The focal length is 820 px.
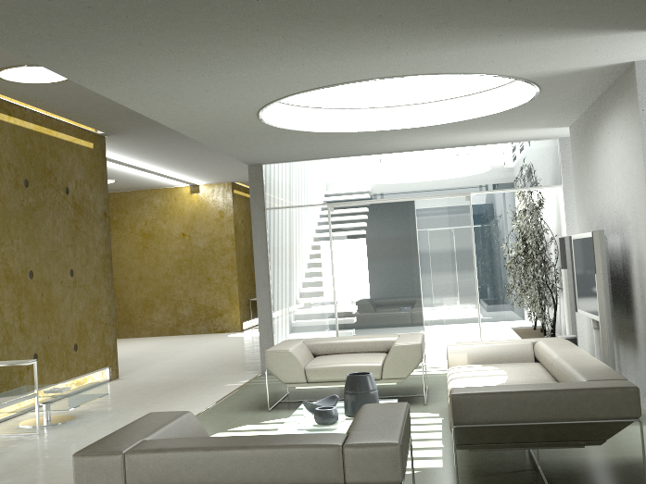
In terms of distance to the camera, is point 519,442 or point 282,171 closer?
point 519,442

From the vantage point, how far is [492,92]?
7.97m

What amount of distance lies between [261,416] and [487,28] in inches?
163

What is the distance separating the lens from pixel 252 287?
19322 millimetres

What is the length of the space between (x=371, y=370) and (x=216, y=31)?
156 inches

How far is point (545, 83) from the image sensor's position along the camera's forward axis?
6.76 metres

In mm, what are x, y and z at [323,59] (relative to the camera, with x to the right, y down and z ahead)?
(-1, -1211, 5433)

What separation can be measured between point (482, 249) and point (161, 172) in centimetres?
640

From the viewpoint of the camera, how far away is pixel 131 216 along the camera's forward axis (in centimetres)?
1831

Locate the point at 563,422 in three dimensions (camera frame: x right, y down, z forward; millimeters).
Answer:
(1312, 988, 4544)

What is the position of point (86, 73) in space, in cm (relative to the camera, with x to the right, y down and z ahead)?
(-155, -111, 534)

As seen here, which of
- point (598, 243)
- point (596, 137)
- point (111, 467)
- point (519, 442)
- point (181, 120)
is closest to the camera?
point (111, 467)

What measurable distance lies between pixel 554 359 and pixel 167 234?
13.3m

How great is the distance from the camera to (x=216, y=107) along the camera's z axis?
22.2 ft

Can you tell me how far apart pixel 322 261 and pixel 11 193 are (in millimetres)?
3853

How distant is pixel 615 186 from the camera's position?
7127mm

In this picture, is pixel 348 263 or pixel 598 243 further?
pixel 348 263

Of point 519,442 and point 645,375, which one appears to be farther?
point 645,375

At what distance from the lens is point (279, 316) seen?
34.6 feet

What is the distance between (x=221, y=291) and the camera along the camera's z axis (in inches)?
708

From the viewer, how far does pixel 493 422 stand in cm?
460

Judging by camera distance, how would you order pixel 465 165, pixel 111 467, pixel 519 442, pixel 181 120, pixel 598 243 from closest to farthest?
1. pixel 111 467
2. pixel 519 442
3. pixel 598 243
4. pixel 181 120
5. pixel 465 165

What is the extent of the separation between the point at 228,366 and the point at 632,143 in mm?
6830
